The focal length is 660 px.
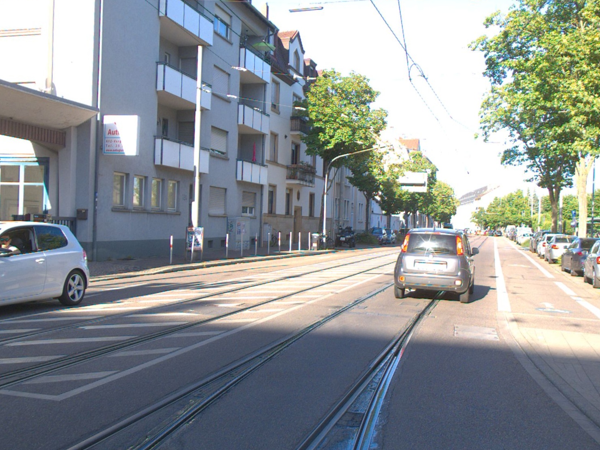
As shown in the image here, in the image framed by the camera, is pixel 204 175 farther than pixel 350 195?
No

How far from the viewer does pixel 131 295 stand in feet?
44.3

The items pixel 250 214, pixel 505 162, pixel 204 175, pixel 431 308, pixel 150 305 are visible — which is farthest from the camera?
pixel 505 162

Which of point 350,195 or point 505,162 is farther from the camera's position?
point 350,195

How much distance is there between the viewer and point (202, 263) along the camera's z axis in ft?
79.0

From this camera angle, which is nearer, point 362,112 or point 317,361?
point 317,361

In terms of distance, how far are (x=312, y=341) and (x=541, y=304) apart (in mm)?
7666

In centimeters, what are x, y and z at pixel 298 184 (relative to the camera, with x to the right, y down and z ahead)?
(-12, -265, 4577)

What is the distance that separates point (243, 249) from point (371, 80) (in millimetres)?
16163

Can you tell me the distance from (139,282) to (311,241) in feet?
86.7

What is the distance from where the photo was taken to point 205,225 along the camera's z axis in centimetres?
3132

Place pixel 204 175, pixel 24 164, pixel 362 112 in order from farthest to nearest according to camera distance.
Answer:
pixel 362 112, pixel 204 175, pixel 24 164

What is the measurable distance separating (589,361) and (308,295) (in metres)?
7.09

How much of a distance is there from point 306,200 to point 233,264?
2262cm

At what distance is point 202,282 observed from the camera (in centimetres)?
1665

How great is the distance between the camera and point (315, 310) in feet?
38.6

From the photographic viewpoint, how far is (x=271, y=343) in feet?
27.9

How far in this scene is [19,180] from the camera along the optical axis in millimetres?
27034

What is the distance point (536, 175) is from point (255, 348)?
39.0 metres

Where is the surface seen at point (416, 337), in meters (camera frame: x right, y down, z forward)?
(1.66, 1.54, 9.38)

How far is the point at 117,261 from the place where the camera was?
74.5ft

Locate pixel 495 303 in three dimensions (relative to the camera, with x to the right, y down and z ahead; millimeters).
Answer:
(4131, 1593, 13862)

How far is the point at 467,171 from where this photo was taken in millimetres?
47930
